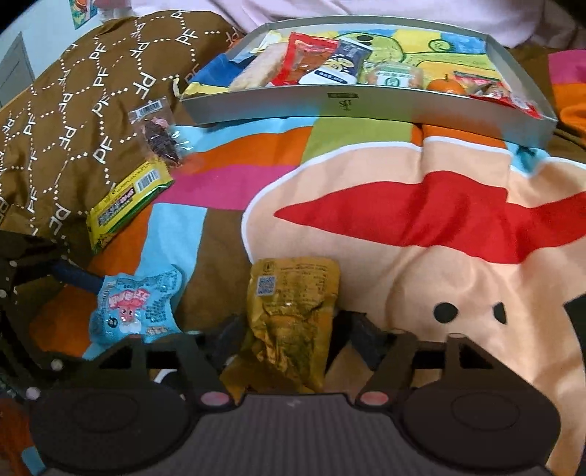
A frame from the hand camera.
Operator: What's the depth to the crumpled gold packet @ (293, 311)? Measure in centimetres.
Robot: About 13.9 centimetres
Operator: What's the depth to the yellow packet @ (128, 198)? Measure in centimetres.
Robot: About 22.0 centimetres
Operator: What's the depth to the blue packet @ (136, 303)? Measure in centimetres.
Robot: About 17.8 centimetres
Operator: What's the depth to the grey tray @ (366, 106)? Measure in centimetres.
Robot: About 18.4 centimetres
